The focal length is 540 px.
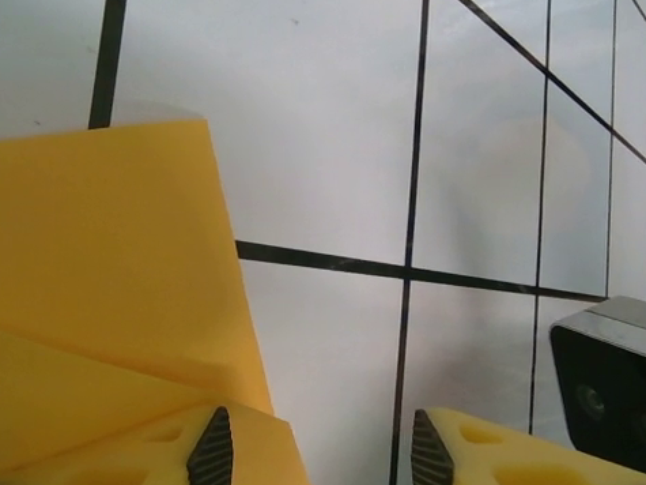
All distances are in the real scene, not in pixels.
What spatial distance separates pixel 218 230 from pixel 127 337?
0.092 feet

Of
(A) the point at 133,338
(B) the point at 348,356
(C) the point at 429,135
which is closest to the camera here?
(A) the point at 133,338

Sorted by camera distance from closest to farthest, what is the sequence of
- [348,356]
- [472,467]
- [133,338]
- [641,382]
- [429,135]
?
[472,467], [133,338], [641,382], [348,356], [429,135]

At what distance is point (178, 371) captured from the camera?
98 millimetres

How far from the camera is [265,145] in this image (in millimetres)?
125

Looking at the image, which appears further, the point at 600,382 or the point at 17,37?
the point at 600,382

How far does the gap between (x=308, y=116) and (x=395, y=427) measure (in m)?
0.094

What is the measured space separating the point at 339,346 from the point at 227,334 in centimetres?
4.3

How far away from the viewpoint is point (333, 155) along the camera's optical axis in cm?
14.2

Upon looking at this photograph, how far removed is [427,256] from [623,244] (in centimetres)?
22.2

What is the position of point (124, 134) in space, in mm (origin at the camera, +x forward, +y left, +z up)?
(96, 36, 19)

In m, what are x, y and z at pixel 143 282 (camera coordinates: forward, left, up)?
(0.094, 0.031, -0.007)

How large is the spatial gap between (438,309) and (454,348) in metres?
0.018

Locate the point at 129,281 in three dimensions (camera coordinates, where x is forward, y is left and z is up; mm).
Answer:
(92, 33, -7)

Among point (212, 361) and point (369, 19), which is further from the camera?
point (369, 19)

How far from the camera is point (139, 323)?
0.304 feet

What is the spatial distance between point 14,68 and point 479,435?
0.305 feet

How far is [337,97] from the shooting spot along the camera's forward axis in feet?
0.469

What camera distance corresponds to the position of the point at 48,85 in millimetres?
90

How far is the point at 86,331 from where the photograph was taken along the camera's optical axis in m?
0.086

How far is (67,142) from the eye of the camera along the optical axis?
0.285 feet

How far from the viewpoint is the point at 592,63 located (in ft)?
0.962

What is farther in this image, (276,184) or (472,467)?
(276,184)
